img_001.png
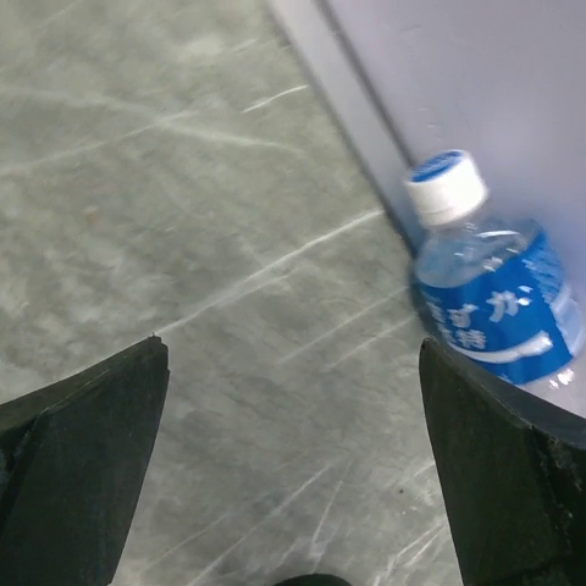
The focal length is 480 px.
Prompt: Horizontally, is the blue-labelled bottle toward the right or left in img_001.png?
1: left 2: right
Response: 2: right

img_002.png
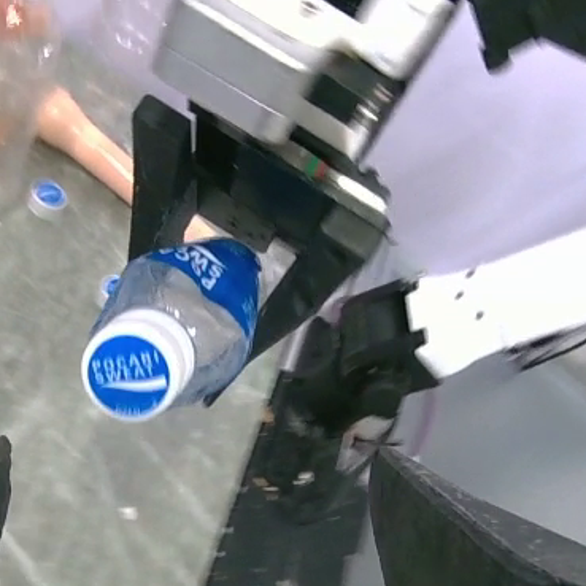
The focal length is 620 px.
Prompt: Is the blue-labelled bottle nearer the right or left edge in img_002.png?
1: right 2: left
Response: 2: left

